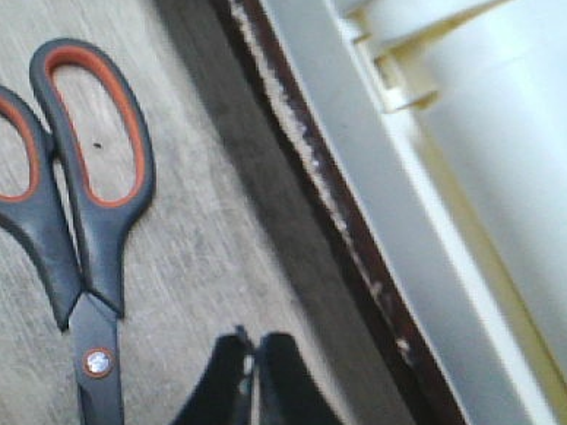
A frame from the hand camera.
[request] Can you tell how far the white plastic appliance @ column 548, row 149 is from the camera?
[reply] The camera is 17.7 centimeters from the white plastic appliance @ column 548, row 149.
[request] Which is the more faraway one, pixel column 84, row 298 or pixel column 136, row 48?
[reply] Farther: pixel column 136, row 48
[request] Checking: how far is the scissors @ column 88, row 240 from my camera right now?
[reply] 25.4 centimeters from the camera.
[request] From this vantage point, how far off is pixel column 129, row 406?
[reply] 25.1 centimeters or so.
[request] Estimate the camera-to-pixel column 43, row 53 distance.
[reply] It's 26.4 centimeters away.
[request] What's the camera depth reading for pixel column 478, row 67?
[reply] About 17.5 centimeters from the camera.
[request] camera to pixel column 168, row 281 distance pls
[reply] Its depth is about 27.1 centimeters.
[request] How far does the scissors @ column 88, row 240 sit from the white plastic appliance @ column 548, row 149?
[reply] Looks like 15.7 centimeters.
